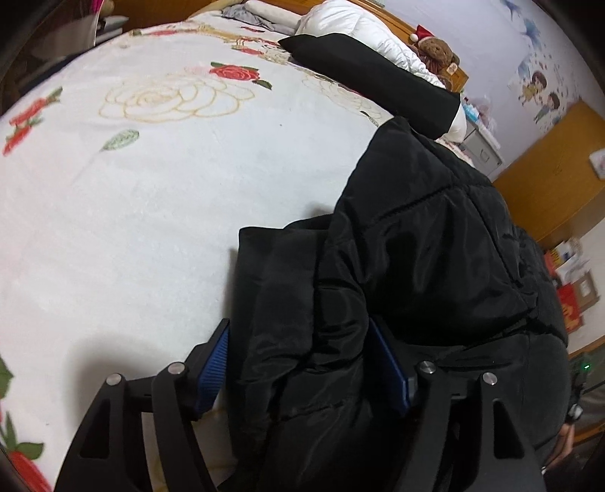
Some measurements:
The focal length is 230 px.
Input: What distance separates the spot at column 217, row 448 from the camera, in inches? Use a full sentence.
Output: The spot at column 217, row 448 is at a depth of 3.2 inches.
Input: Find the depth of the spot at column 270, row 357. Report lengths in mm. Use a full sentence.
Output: The spot at column 270, row 357 is at a depth of 88 millimeters.
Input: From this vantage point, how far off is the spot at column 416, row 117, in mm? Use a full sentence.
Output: From the lens, the spot at column 416, row 117 is about 511 millimeters away.
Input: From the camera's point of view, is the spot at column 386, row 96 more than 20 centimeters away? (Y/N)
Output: Y
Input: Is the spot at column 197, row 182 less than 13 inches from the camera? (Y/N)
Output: Y
